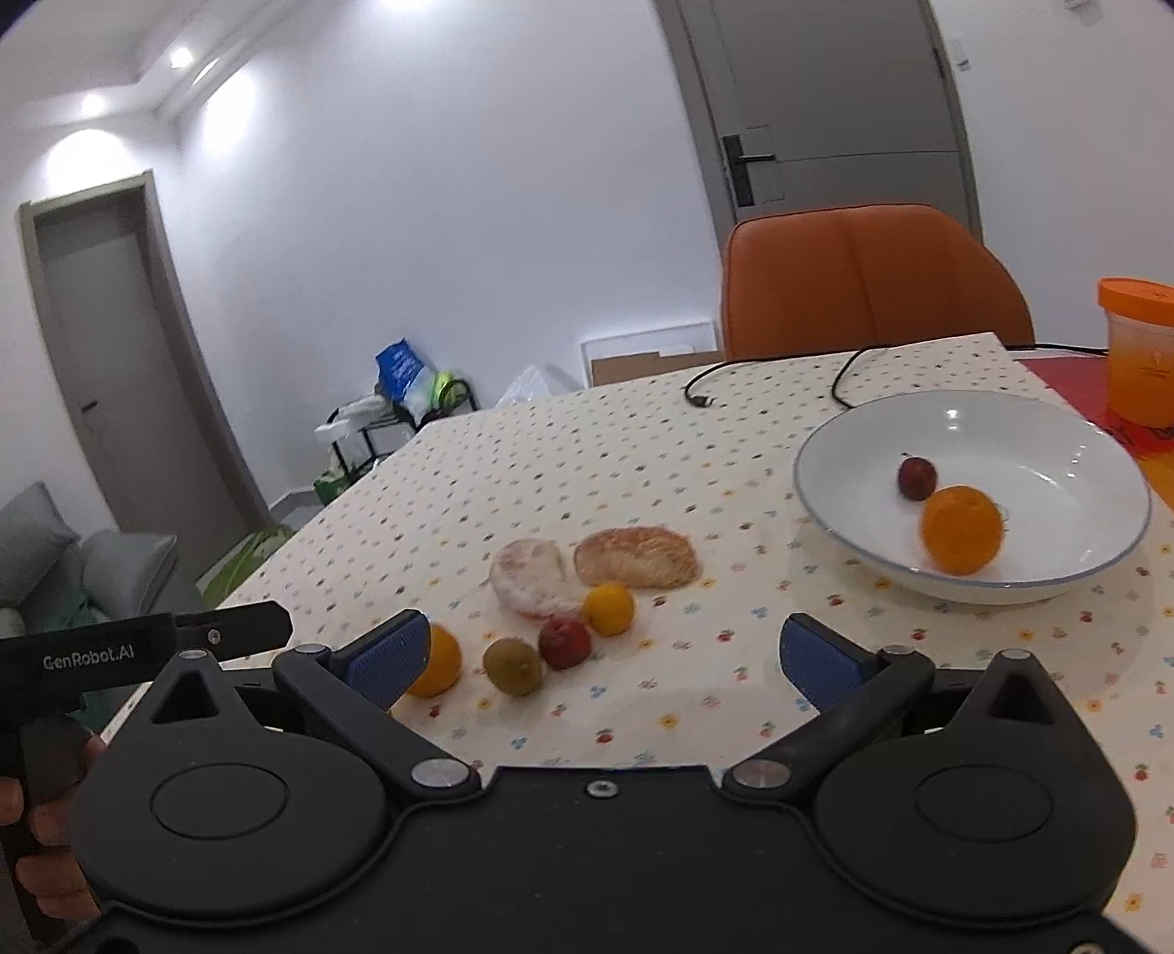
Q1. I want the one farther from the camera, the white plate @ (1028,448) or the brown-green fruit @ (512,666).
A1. Looks like the white plate.

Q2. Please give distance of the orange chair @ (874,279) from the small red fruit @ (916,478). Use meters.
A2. Looks like 0.519 m.

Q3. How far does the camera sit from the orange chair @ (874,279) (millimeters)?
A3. Looks like 659 mm.

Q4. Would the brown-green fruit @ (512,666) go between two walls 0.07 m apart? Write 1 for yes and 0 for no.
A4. 1

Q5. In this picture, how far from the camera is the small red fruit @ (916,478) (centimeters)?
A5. Looks like 27.4 cm.

